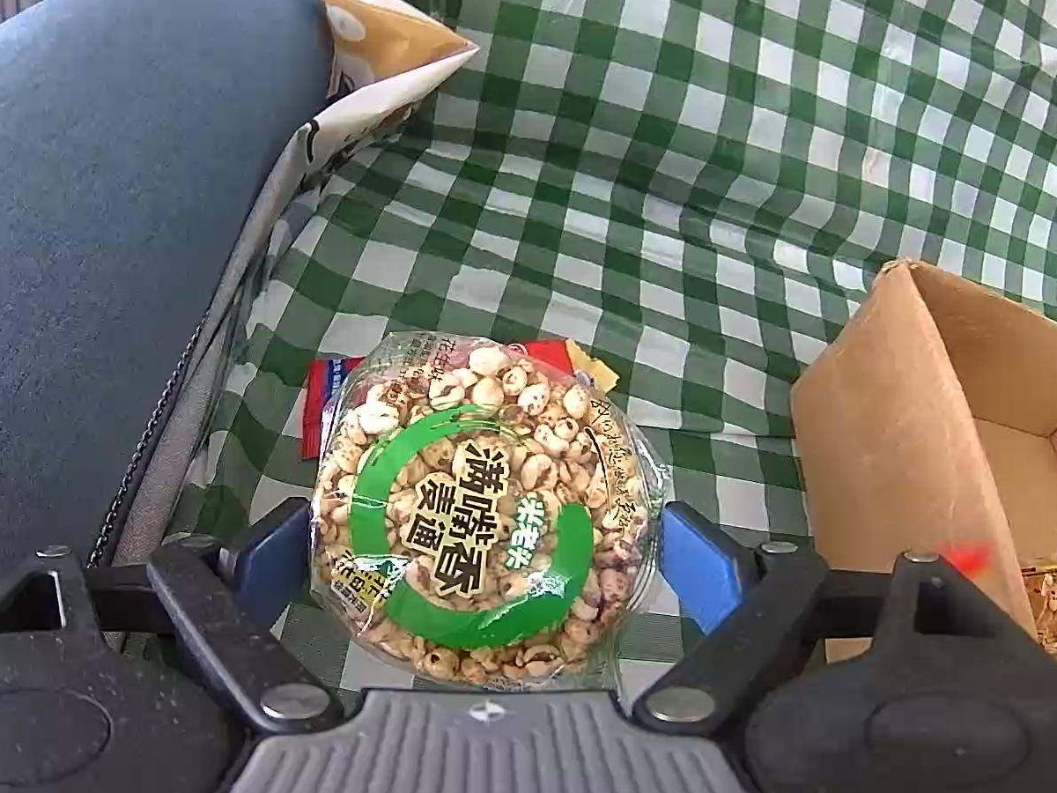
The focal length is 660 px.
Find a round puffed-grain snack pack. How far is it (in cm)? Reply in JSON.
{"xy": [487, 498], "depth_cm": 13.1}
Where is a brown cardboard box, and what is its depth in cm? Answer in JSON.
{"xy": [951, 418], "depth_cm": 24.3}
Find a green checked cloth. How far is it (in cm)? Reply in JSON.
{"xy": [785, 45], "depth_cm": 44.6}
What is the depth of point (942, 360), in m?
0.259
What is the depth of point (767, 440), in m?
0.383
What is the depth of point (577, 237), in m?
0.472
